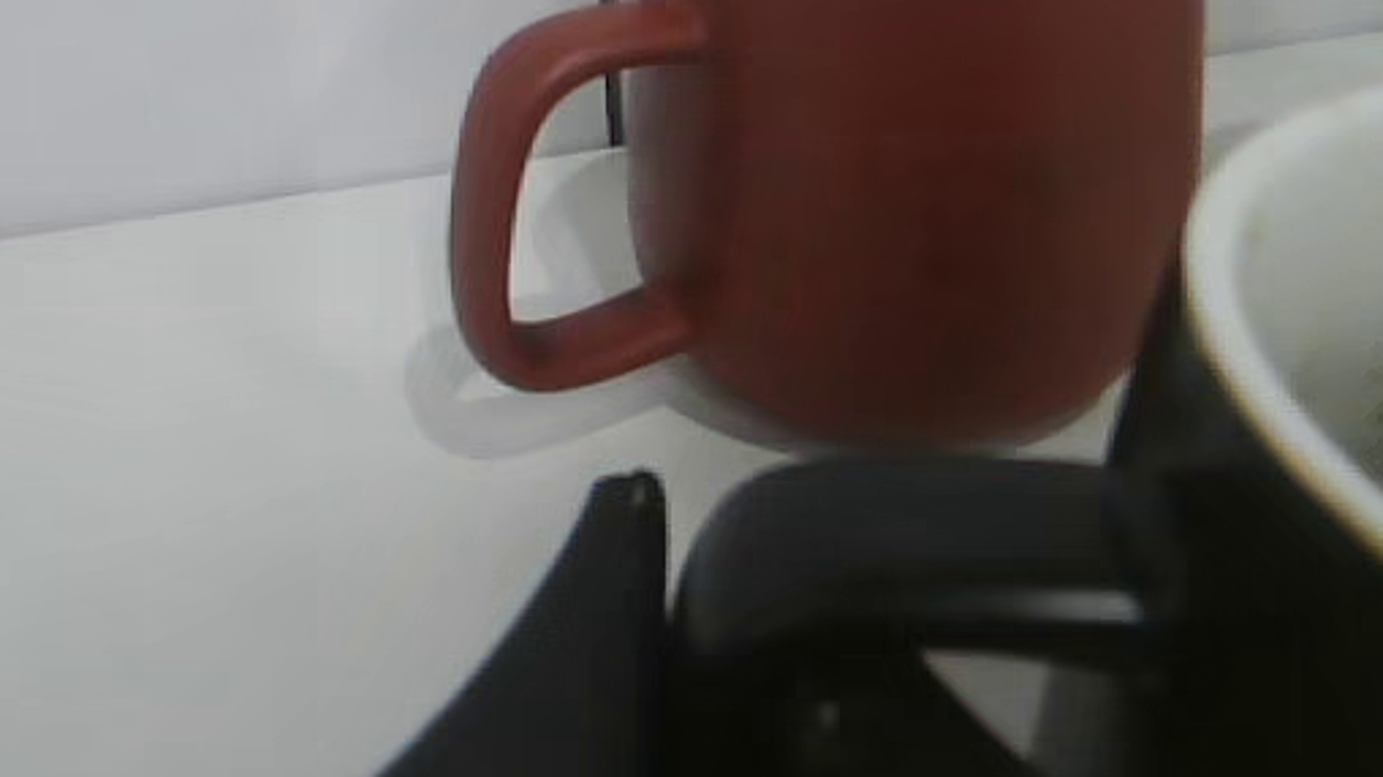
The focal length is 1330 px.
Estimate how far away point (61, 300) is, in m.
0.247
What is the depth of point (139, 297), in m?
0.247
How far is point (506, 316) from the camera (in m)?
0.186
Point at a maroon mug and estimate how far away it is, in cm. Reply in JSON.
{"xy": [925, 101], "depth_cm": 17.3}
